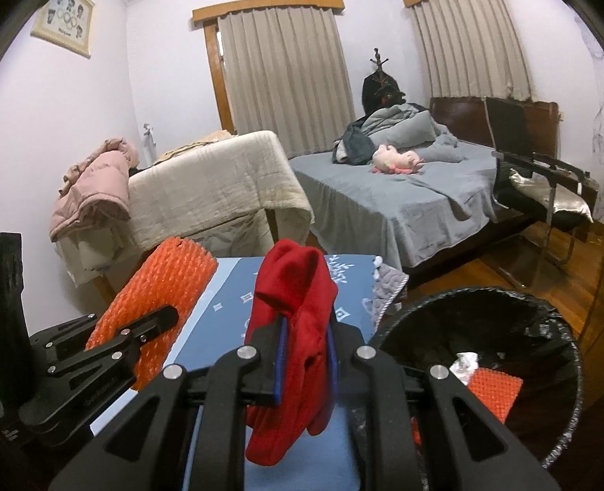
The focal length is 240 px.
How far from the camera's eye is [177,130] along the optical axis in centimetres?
219.2

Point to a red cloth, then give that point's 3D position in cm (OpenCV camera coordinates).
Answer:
[297, 305], at (-0.2, 2.5, 9.9)

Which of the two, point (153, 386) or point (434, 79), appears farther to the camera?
point (434, 79)

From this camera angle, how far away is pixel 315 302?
0.096 m

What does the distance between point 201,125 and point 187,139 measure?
0.215 meters

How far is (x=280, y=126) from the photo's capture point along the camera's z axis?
248.7cm

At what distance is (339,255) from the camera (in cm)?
52.9

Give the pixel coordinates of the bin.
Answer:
[559, 383]

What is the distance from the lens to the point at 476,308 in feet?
1.025

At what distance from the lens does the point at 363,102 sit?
262.3cm

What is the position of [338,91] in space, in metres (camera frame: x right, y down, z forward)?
(0.434, -1.866, 2.470)

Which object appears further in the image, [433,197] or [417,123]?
[417,123]

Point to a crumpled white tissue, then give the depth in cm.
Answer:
[464,362], 30.3 cm

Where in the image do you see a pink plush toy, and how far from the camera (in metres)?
[395, 158], 1.164 metres

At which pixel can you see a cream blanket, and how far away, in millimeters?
[219, 180], 759 millimeters

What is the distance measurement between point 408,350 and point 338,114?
289.8cm

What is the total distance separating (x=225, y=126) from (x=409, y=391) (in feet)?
9.263

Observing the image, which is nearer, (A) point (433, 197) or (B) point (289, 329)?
(B) point (289, 329)

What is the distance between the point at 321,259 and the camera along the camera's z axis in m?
0.106

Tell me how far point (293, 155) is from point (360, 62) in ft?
5.161

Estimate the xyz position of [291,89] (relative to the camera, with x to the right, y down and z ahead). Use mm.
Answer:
(-123, -1780, 2323)

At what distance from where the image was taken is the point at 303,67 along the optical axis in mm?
2229

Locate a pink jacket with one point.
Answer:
(93, 188)
